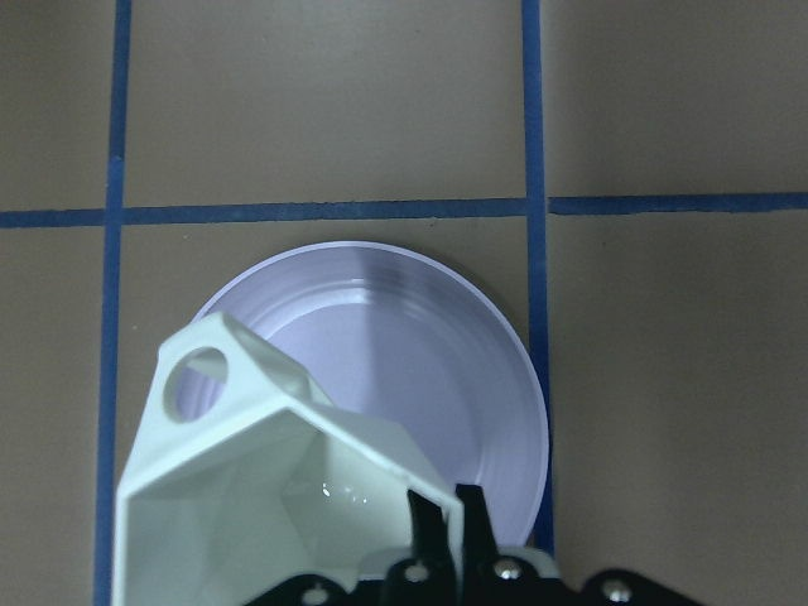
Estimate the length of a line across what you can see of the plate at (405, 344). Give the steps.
Actual size ≈ 16.6 cm
Opposite edges: (276, 257), (547, 459)
Size in pixels = √((547 - 276)² + (459 - 257)²) = 338 px
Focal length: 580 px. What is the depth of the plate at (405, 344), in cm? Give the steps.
Depth = focal length × actual size / size in pixels = 580 × 16.6 / 338 = 28.5 cm
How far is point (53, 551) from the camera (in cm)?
32.4
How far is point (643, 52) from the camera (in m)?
0.316
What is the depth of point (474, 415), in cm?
30.4
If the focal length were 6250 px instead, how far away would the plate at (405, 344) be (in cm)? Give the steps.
Depth = focal length × actual size / size in pixels = 6250 × 16.6 / 338 = 307.0 cm
